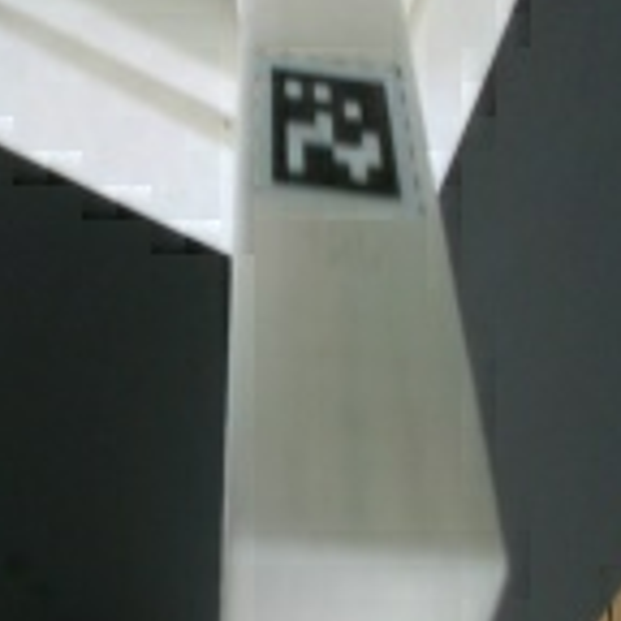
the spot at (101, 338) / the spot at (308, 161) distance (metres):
0.155
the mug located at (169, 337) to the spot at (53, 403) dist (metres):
No mug visible
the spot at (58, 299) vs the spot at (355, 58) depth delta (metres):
0.110
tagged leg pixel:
(347, 390)
